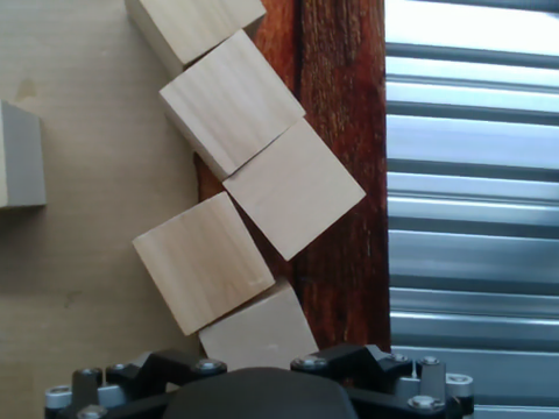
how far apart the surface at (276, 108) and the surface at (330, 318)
Somewhere around 15.1 centimeters.
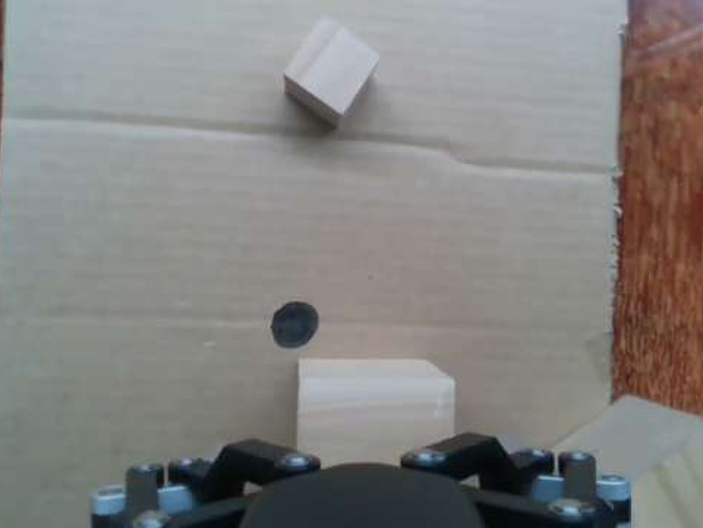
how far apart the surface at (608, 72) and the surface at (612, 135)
Somewhere around 3.1 centimeters.
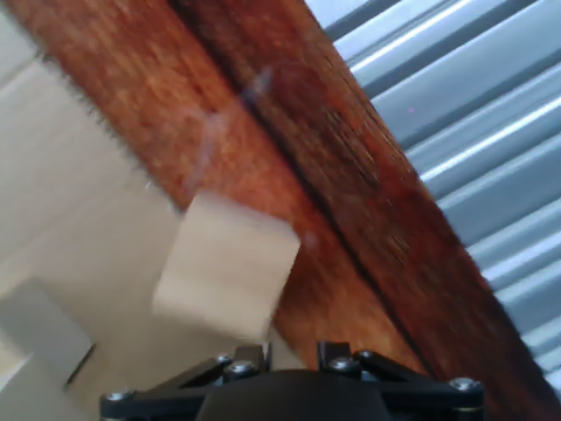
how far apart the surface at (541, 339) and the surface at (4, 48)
Somewhere around 41.7 centimeters.
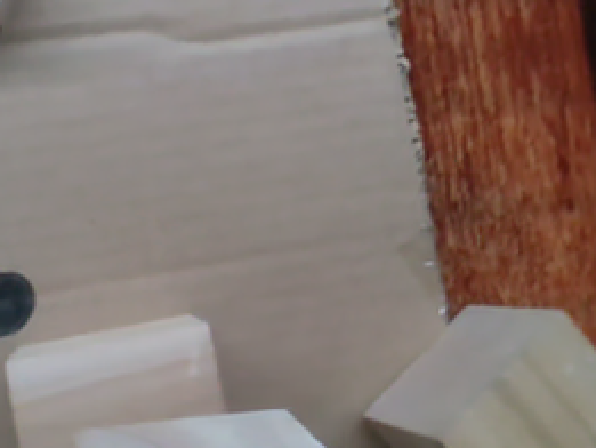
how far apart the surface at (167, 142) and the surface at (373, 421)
Somewhere around 12.1 centimeters.
